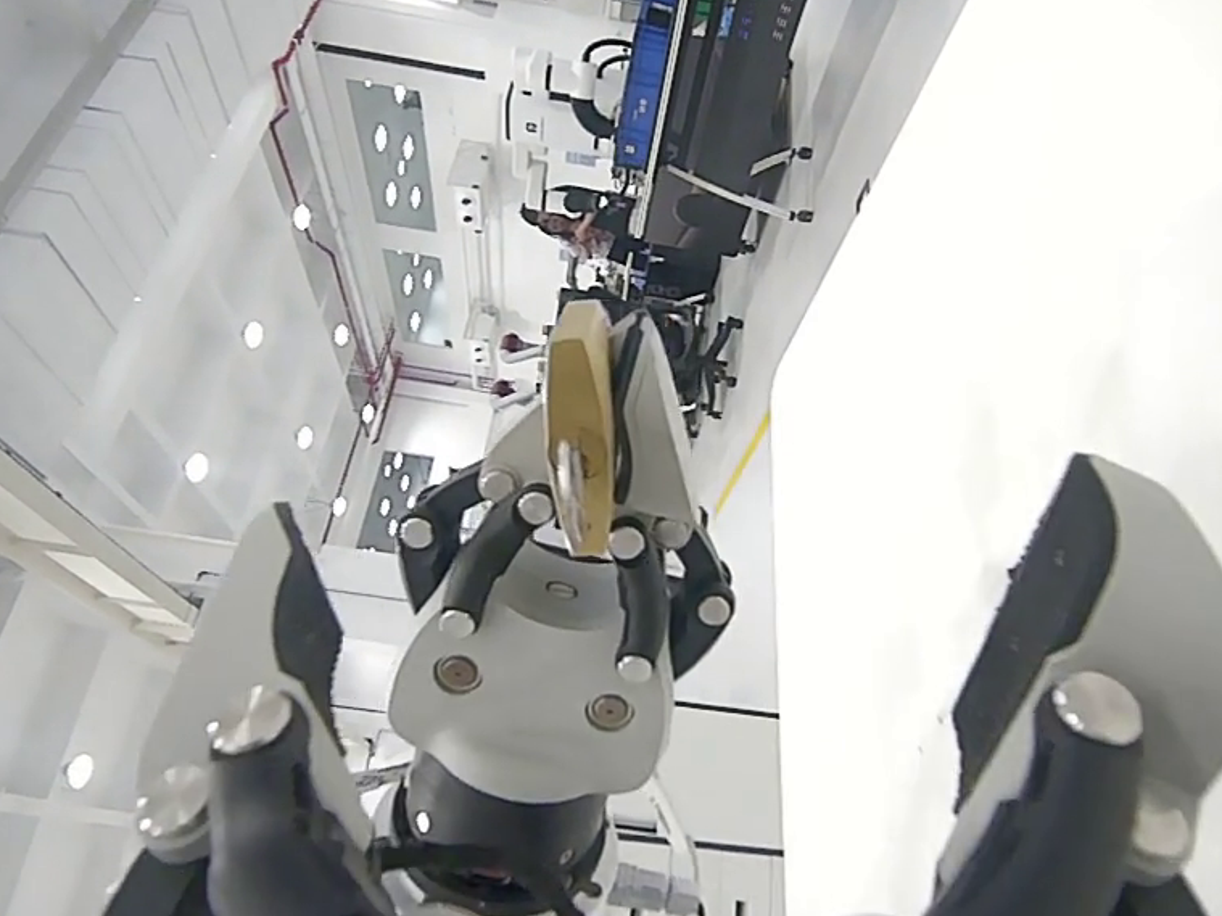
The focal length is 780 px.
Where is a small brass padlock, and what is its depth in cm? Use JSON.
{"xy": [580, 416], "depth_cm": 15.6}
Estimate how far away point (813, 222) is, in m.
3.15
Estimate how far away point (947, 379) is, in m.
0.36
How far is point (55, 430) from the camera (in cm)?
326.9
